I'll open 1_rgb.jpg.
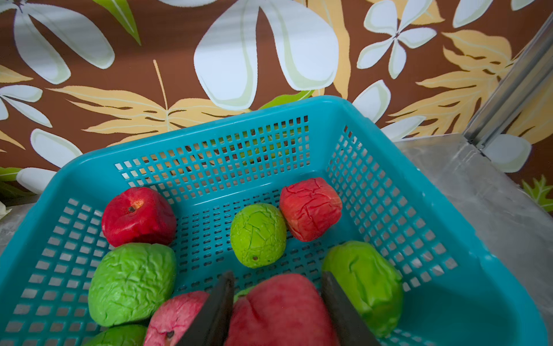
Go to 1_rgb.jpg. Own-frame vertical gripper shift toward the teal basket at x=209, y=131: up
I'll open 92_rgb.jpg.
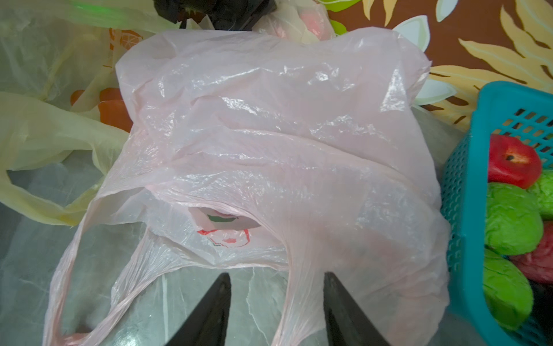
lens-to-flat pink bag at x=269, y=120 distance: 6 inches
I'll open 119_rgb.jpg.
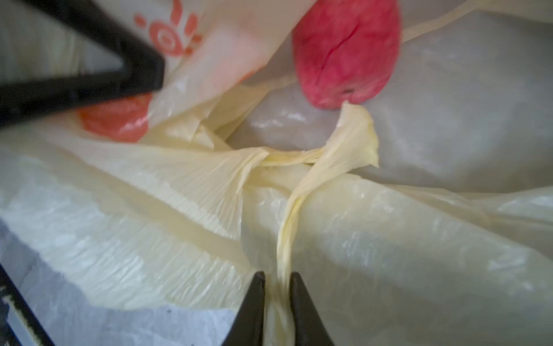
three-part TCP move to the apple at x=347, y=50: right 2 inches / up 4 inches / forward 3 inches
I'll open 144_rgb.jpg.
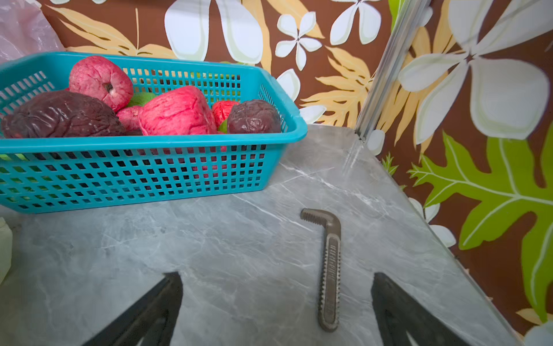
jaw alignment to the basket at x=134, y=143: left 5 inches / up 1 inch
